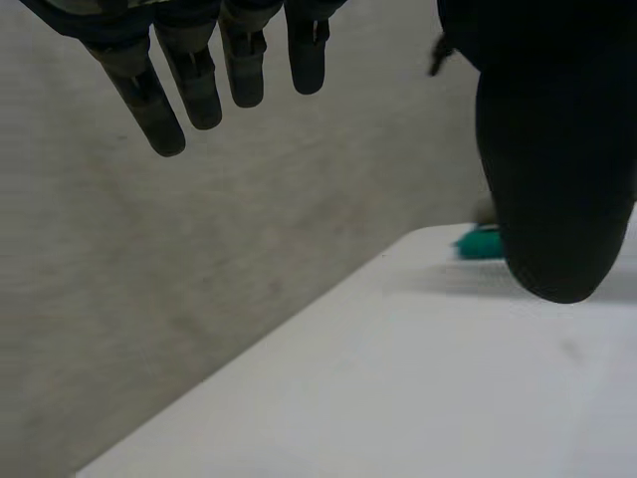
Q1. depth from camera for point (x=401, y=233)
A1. 101.0 cm

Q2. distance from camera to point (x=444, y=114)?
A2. 114.7 cm

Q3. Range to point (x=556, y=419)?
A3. 33.0 cm

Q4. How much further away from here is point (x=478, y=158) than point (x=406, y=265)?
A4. 44.0 cm

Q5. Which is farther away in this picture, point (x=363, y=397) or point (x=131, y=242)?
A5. point (x=131, y=242)

